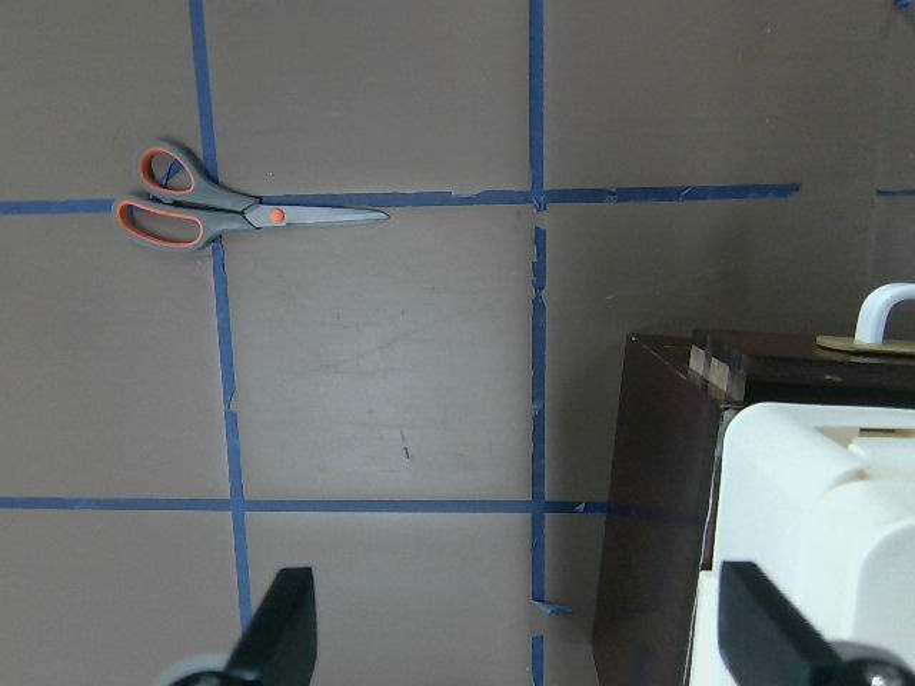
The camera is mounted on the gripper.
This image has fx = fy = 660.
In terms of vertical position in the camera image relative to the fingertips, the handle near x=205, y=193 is further up.
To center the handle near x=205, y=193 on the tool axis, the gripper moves 20 cm left and 13 cm up.
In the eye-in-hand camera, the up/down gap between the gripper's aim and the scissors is 11 cm up.
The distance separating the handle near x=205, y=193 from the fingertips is 42 cm.
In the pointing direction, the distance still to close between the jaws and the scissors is 35 cm.
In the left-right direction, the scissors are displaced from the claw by 22 cm left.
